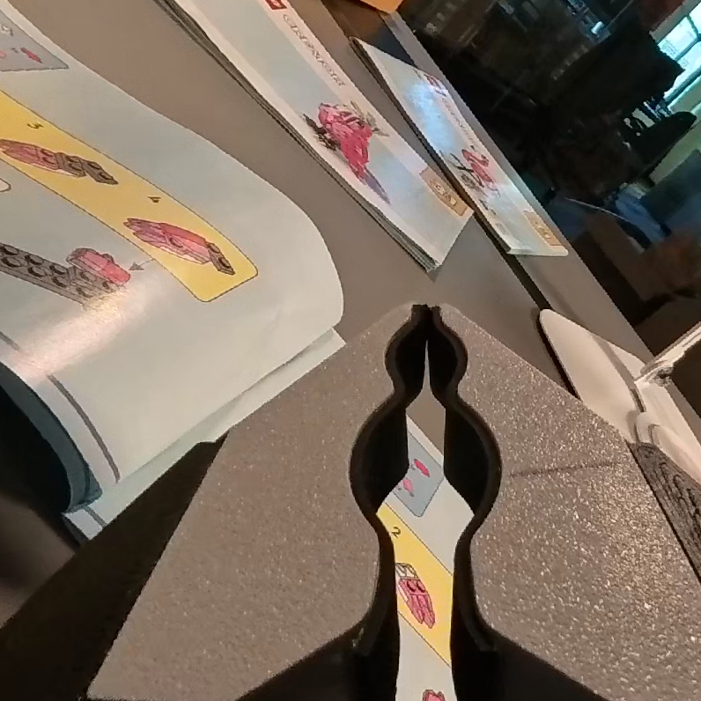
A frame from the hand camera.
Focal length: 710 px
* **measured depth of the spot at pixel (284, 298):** 0.21 metres
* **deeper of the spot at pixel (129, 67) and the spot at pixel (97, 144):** The spot at pixel (129, 67)
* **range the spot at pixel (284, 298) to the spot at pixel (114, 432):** 0.08 metres
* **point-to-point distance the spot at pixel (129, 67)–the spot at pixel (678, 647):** 0.28 metres
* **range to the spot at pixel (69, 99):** 0.23 metres
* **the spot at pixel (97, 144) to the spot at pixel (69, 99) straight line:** 0.03 metres
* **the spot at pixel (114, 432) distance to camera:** 0.15 metres
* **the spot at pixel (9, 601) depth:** 0.13 metres
